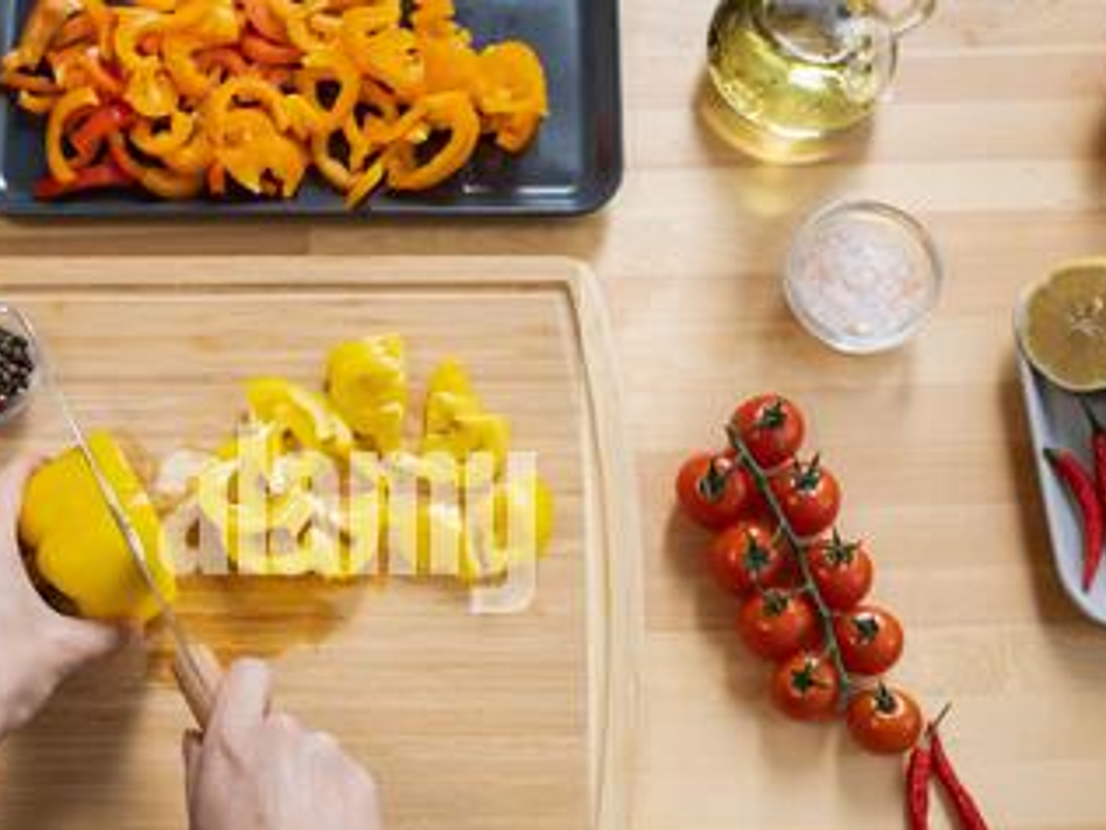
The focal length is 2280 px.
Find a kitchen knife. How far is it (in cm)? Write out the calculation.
Location: (187, 649)
Edges: (19, 313), (208, 723)
Size in pixels = √((208 - 19)² + (723 - 313)²) = 451 px
True size ≈ 20.1 cm
Depth = focal length · true size / size in pixels = 2280 · 20.1 / 451 = 101.6 cm
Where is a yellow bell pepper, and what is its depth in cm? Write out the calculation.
Location: (96, 537)
Edges: (57, 457), (138, 621)
Size in pixels = √((138 - 57)² + (621 - 457)²) = 183 px
True size ≈ 8.1 cm
Depth = focal length · true size / size in pixels = 2280 · 8.1 / 183 = 100.9 cm
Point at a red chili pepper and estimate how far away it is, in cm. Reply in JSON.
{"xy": [967, 821], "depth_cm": 106.0}
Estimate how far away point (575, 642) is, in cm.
106.9
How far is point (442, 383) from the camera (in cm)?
108.1
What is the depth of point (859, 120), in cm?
115.4
